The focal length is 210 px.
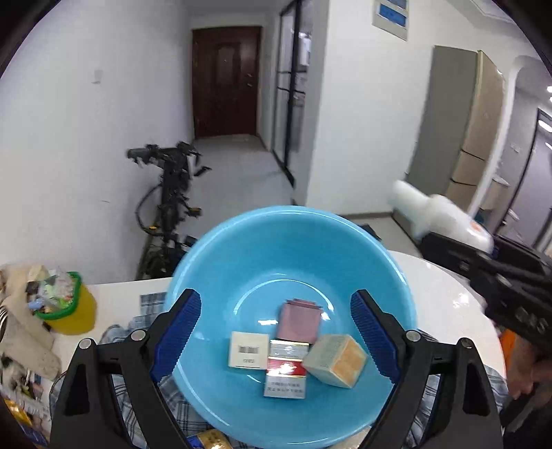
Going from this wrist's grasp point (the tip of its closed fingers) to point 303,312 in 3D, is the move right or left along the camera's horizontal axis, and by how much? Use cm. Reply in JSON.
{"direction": "right", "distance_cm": 3.9}

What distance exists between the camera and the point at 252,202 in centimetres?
180.3

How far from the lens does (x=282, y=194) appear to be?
6.272 feet

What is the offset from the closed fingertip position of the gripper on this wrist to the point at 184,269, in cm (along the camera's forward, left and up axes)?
(9.2, 10.4, -0.7)

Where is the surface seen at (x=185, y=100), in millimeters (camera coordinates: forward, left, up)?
(2418, 1304, 1901)

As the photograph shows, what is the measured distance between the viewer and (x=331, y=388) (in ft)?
0.739

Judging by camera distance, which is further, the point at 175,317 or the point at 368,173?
the point at 368,173

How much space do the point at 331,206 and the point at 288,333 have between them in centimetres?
139.9

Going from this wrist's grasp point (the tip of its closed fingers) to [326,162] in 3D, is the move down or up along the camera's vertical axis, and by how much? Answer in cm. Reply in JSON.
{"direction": "up", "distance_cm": 49.4}

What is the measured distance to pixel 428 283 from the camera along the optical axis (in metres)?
0.408

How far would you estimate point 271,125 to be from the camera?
2636 mm

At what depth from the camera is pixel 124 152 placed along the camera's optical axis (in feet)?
3.287

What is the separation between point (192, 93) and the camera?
9.102ft

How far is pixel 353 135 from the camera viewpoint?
1.206 m

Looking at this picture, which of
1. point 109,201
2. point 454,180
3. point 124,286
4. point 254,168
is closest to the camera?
point 124,286

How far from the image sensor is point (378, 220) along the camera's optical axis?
5.665ft

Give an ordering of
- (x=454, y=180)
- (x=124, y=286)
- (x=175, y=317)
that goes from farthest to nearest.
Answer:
(x=454, y=180) > (x=124, y=286) > (x=175, y=317)

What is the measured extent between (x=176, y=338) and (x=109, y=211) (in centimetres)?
116.6

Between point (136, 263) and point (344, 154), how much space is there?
5.088 feet

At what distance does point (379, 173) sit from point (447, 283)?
1256mm

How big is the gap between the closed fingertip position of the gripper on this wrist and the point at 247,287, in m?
0.196

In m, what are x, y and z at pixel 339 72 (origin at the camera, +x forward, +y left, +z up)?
(0.918, -0.368, 0.919)

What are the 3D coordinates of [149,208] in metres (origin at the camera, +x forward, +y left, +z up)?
(1.417, 0.972, 0.181)

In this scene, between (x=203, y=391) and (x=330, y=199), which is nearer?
(x=203, y=391)

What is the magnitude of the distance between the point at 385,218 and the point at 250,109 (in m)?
2.875

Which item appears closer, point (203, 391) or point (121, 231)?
point (203, 391)

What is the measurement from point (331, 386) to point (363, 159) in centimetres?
143.3
